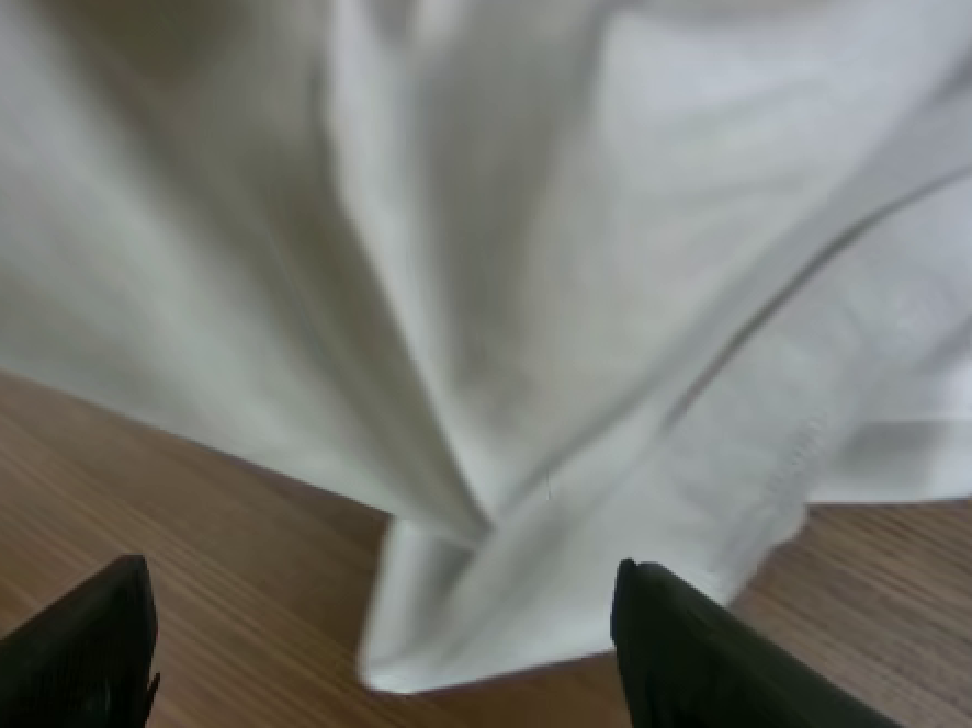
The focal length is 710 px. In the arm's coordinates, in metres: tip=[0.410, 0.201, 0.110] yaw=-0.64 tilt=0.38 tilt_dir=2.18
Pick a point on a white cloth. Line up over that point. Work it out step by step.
White cloth: at (578, 235)
Going straight down, the gripper lands at: (543, 347)
Gap right in the image: about 0.007 m
Gap up in the image: about 0.031 m
Image right, in the arm's axes = (cos(yaw), sin(yaw)) = (cos(-0.64), sin(-0.64)) = (0.802, -0.597)
Image up, in the arm's axes = (-sin(yaw), cos(yaw)) = (0.597, 0.802)
Move = gap right * image right + gap up * image up = 0.007 * (0.802, -0.597) + 0.031 * (0.597, 0.802) = (0.024, 0.021) m
New position = tip + move = (0.410, 0.201) + (0.024, 0.021) = (0.434, 0.222) m
Length of the move = sqrt(0.024^2 + 0.021^2) = 0.032 m
Lined up before the move (within 0.02 m)? 0.032 >= 0.02, so no
